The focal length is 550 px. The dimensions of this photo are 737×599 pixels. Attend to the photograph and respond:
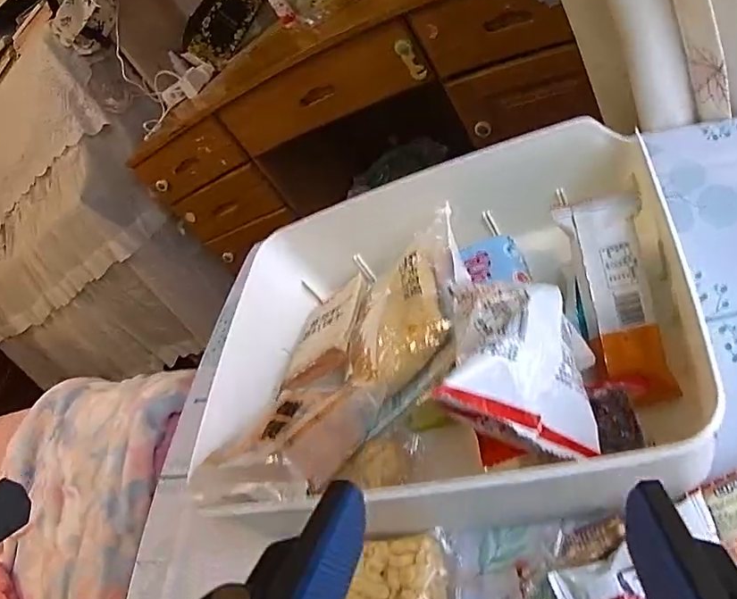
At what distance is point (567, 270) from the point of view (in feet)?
1.251

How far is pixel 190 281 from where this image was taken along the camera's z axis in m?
1.608

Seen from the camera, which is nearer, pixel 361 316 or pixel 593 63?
pixel 361 316

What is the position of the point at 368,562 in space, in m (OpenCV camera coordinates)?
(-0.005, 0.153, 0.296)

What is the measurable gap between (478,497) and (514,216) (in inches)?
9.62

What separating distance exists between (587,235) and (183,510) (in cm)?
41.6

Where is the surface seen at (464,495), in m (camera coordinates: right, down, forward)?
(0.042, 0.089, 0.235)

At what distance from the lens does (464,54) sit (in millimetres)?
934

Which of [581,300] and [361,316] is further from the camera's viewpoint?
[361,316]

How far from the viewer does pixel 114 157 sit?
1407 millimetres

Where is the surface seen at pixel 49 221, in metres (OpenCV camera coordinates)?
(-0.998, -0.253, 1.472)

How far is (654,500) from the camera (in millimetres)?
88

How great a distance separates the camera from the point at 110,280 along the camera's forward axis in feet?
5.190

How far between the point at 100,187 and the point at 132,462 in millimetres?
939

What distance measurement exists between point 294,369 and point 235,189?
1.036m

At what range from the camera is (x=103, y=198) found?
1.398m

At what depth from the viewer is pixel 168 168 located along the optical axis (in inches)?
52.41

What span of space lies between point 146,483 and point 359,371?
0.536m

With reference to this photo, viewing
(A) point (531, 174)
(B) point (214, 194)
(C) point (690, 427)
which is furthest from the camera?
(B) point (214, 194)

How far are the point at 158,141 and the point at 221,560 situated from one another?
44.73 inches

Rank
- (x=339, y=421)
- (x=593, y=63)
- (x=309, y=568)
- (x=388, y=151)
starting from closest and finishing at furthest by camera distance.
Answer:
(x=309, y=568)
(x=339, y=421)
(x=593, y=63)
(x=388, y=151)

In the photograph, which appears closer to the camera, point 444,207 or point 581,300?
point 581,300

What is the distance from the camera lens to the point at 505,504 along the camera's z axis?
0.809 ft
